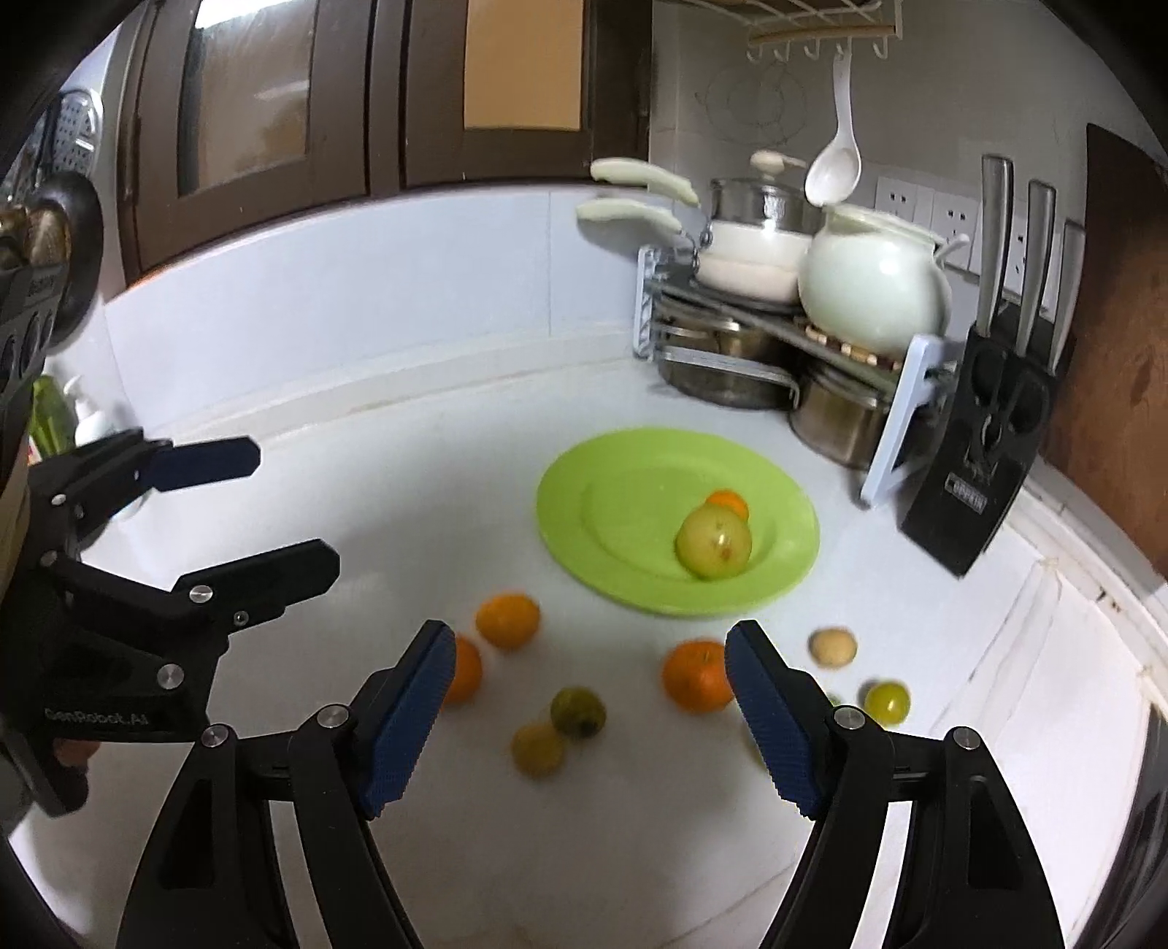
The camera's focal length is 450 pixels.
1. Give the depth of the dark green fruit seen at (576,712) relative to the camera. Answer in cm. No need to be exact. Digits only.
20
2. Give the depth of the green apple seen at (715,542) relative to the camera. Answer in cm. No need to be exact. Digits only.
27
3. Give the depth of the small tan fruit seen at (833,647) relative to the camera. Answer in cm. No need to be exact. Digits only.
23
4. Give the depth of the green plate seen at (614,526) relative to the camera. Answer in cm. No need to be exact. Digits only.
34
